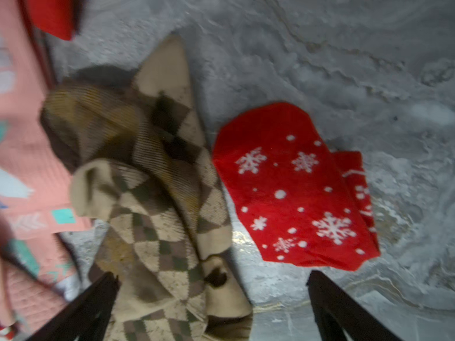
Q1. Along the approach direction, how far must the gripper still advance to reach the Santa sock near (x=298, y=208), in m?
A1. 0.060 m

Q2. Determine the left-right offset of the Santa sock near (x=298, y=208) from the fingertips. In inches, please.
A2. 2.4 in right

